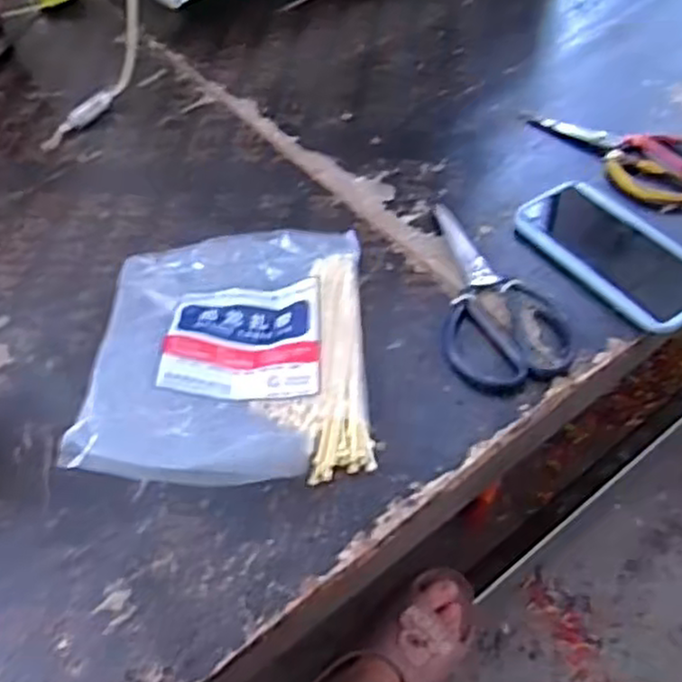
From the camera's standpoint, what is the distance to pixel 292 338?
21.39 inches

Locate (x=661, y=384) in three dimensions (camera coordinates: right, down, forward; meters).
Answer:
(0.500, 0.068, 1.120)

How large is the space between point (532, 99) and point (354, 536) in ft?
1.692

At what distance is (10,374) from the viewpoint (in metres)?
0.579

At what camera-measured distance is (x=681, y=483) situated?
1038mm

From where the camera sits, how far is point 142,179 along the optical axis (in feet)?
2.345

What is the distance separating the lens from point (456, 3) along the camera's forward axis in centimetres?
89.7

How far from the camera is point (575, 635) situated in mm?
938

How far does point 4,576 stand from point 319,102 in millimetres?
551

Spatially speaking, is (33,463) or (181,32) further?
(181,32)

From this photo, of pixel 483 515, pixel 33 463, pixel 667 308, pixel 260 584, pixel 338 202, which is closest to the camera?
pixel 260 584

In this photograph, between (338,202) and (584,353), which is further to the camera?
(338,202)

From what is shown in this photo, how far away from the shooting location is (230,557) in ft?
1.530

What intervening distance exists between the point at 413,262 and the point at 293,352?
144 mm

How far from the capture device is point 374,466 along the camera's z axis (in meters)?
0.494

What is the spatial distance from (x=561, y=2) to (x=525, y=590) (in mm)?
767

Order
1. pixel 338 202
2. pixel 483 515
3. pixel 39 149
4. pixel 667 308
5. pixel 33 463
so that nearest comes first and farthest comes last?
pixel 33 463
pixel 667 308
pixel 338 202
pixel 39 149
pixel 483 515

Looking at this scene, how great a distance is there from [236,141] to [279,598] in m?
0.468

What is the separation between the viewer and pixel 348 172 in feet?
2.269

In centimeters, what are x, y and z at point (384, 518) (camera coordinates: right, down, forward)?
(2.9, 11.7, 47.3)

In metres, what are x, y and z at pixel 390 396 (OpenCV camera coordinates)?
(0.037, 0.041, 0.534)

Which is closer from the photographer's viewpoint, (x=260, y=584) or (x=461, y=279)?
(x=260, y=584)

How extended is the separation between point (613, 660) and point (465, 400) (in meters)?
0.604
